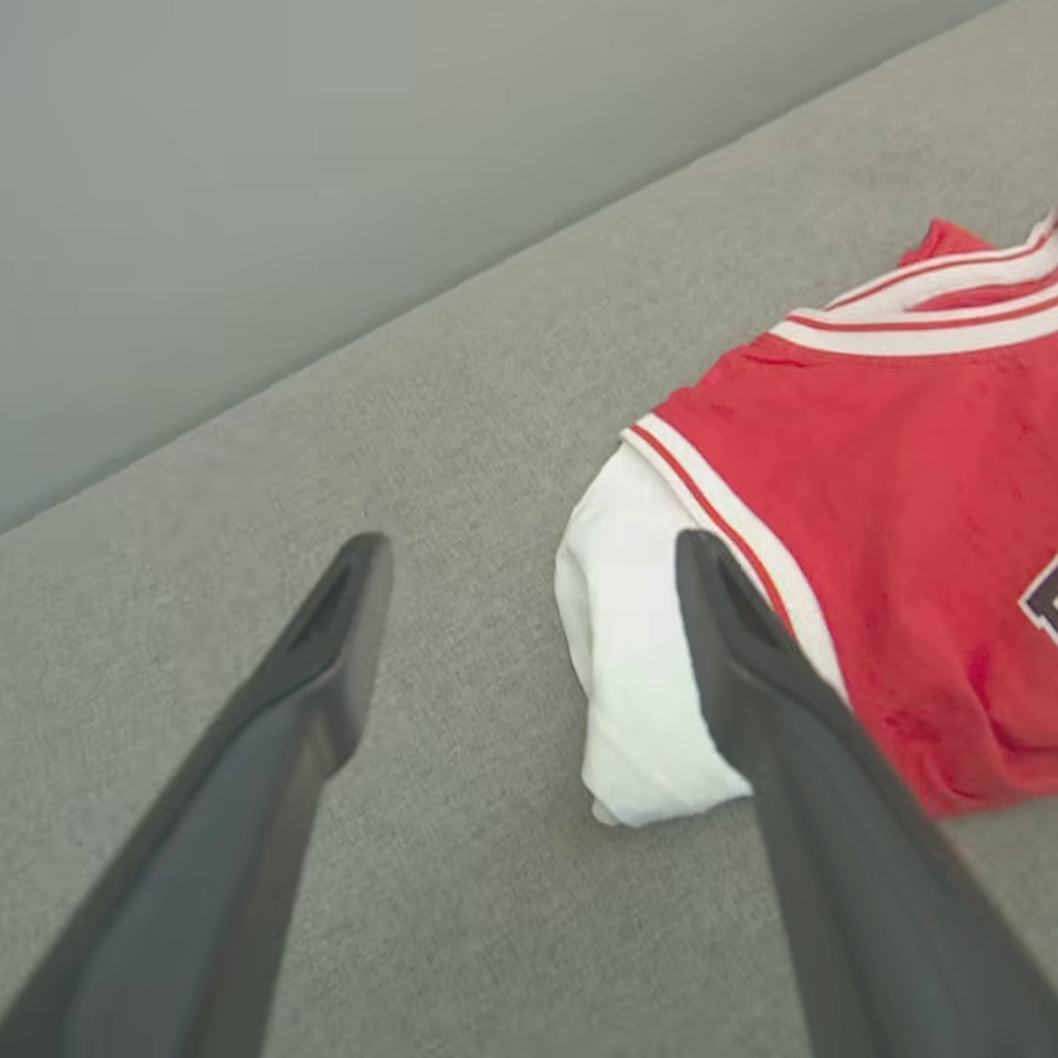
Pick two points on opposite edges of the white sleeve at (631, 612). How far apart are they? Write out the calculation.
True span: about 12.1 cm
Endpoints: (602, 471), (673, 818)
Apparent span = sqrt((673 - 602)^2 + (818 - 471)^2) = 354 px
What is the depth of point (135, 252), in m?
0.460
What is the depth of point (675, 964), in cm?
20.2
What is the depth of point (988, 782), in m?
0.193
